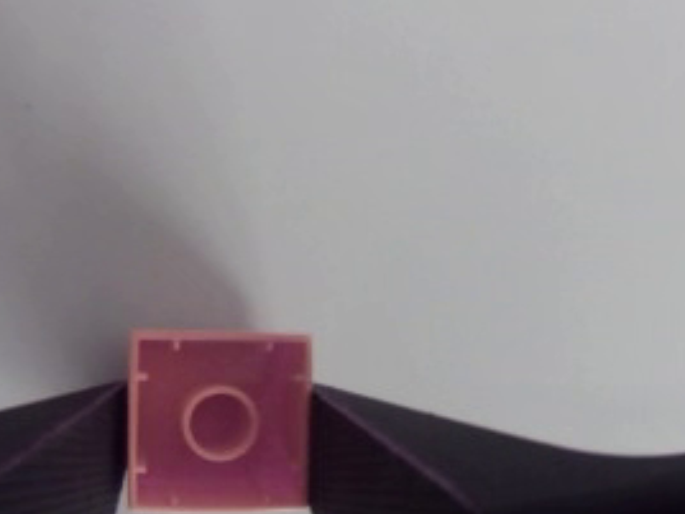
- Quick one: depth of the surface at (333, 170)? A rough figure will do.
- 13 centimetres or so.
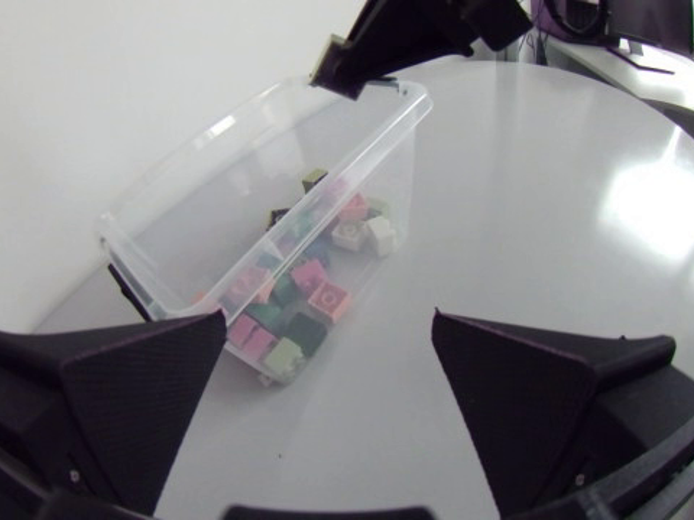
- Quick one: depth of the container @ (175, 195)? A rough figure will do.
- 28 centimetres or so.
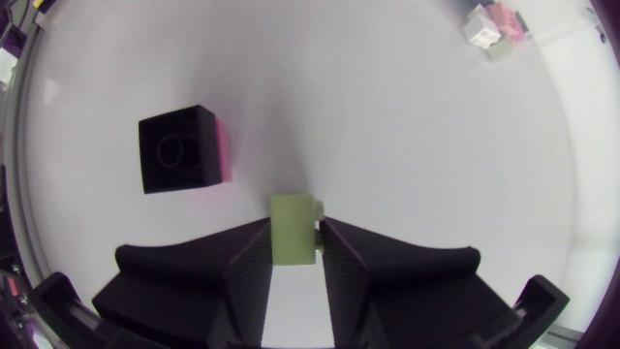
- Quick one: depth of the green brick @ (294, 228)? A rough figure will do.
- 9 centimetres or so.
